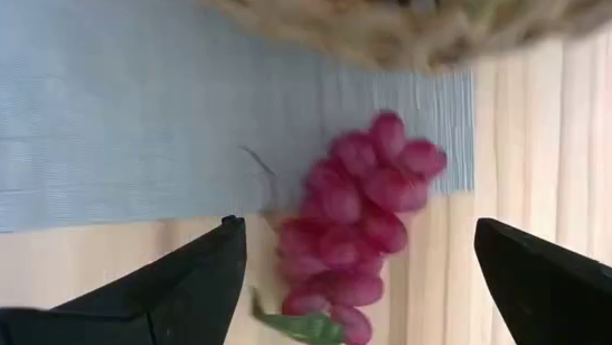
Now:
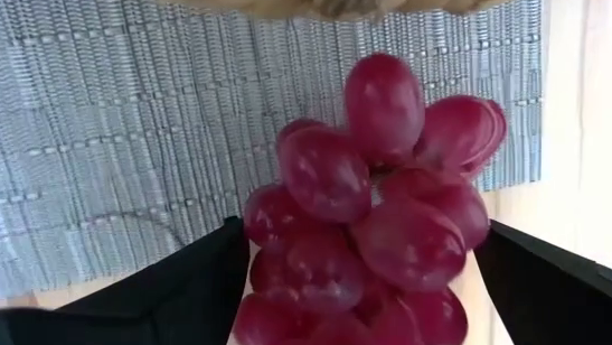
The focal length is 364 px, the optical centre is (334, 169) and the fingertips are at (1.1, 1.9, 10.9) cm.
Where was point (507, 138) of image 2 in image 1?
[451, 162]
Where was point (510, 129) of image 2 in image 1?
[455, 156]
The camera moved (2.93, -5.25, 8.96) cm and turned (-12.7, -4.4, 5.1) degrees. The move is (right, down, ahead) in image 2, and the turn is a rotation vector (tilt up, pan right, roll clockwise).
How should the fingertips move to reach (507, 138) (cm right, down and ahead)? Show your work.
Match in image 1: (451, 162)
Lens distortion: small
Corrected for the turn = (451, 162) rotated by (12.7, 4.4, -5.1) degrees = (482, 66)
Disparity in y = 66 − 138 = -72 px
Pixels from centre = 66 − 169 = -103 px
Depth = (focal length × move down − pixels from centre × move ahead) / disparity = (364 × (-5.25) − (-103) × 8.96) / (-72) = (-1911 − (-922.88)) / (-72) = -988.12 / (-72) = 13.7 cm
Right of the camera = (x − centre x) × depth / focal length = (507 − 334) × 13.7 / 364 = 6.5 cm
Down from the camera = (y − centre y) × depth / focal length = (138 − 169) × 13.7 / 364 = -1.2 cm
From the fingertips = (right, down, depth) − fingertips = (6.5, -1.2, 13.7) − (1.1, 1.9, 10.9) = (5.4, -3.1, 2.8) cm
Would the fingertips close on that exact spot? no
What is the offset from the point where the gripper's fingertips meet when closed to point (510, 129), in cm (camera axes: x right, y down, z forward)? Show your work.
Match in image 1: (455, 156)
Lens distortion: small
Corrected for the turn = (455, 156) rotated by (12.7, 4.4, -5.1) degrees = (487, 59)
Disparity in y = 59 − 129 = -70 px
Pixels from centre = 59 − 169 = -110 px
Depth = (focal length × move down − pixels from centre × move ahead) / disparity = (364 × (-5.25) − (-110) × 8.96) / (-70) = (-1911 − (-985.6)) / (-70) = -925.4 / (-70) = 13.2 cm
Right of the camera = (x − centre x) × depth / focal length = (510 − 334) × 13.2 / 364 = 6.4 cm
Down from the camera = (y − centre y) × depth / focal length = (129 − 169) × 13.2 / 364 = -1.5 cm
From the fingertips = (right, down, depth) − fingertips = (6.4, -1.5, 13.2) − (1.1, 1.9, 10.9) = (5.3, -3.4, 2.3) cm
Would the fingertips close on that exact spot? no
